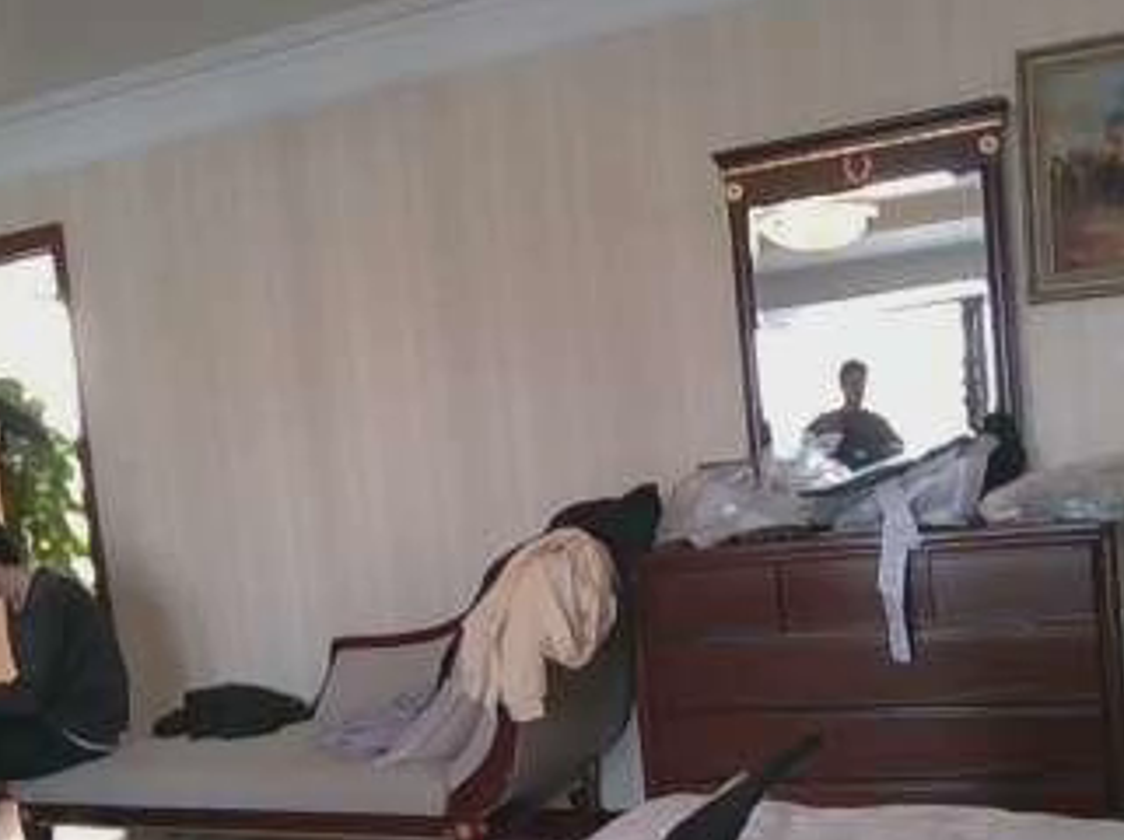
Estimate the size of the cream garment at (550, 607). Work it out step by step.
Actual size ~ 48.7 cm
Edges: (480, 702), (599, 542)
Apparent size = sqrt((599 - 480)**2 + (702 - 542)**2) = 199 px
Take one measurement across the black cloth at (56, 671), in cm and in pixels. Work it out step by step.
Actual size ~ 41.3 cm
Edges: (42, 720), (81, 586)
Apparent size = sqrt((81 - 42)**2 + (720 - 586)**2) = 140 px
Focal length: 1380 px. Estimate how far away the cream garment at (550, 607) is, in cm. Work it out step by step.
Distance = focal length * actual size / apparent size = 1380 * 48.7 / 199 = 337.7 cm
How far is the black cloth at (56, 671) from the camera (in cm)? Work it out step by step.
Distance = focal length * actual size / apparent size = 1380 * 41.3 / 140 = 407.1 cm
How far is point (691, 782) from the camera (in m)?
3.441
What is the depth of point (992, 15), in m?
3.401
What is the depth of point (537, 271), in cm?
400.6
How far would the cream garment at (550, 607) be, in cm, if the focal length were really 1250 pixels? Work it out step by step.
Distance = focal length * actual size / apparent size = 1250 * 48.7 / 199 = 305.9 cm
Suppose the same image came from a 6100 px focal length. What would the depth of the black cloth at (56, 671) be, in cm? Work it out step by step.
Distance = focal length * actual size / apparent size = 6100 * 41.3 / 140 = 1799.5 cm
